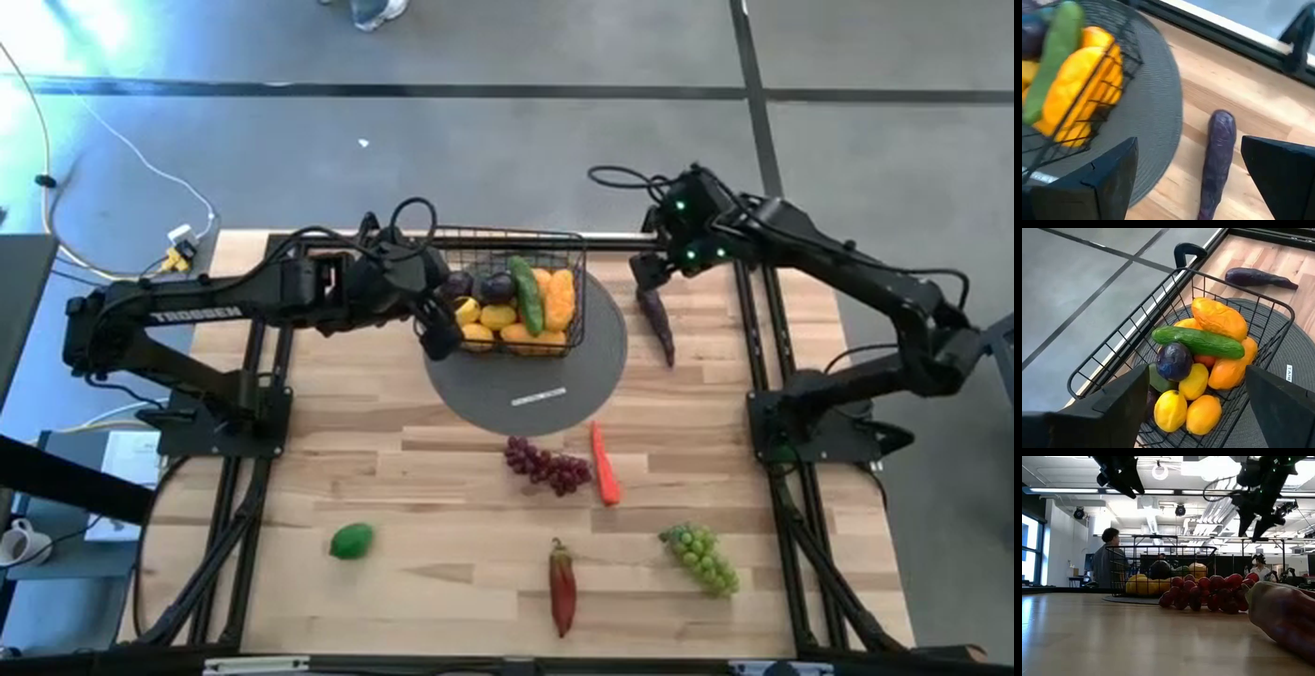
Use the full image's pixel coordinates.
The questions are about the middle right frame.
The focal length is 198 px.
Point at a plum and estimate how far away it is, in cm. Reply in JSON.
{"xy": [1173, 361], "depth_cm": 30.4}
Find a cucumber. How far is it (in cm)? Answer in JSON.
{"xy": [1197, 342], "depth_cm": 33.1}
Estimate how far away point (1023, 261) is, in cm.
240.7
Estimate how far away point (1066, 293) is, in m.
1.964
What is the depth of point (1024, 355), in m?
1.629
